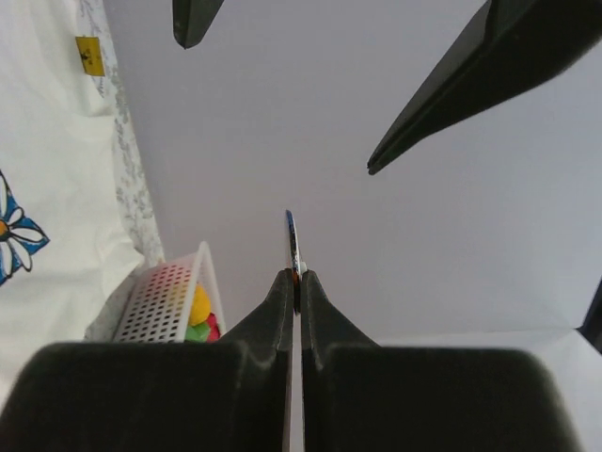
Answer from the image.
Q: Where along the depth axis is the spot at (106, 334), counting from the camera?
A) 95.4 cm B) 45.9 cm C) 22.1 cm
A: B) 45.9 cm
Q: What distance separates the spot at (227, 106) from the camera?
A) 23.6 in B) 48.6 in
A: A) 23.6 in
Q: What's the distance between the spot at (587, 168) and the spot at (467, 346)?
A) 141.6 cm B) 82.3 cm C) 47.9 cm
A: C) 47.9 cm
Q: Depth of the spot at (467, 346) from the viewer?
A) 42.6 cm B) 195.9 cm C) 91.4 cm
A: C) 91.4 cm
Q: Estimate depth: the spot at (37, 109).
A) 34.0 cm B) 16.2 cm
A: A) 34.0 cm
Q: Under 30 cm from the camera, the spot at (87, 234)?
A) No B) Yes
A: A) No
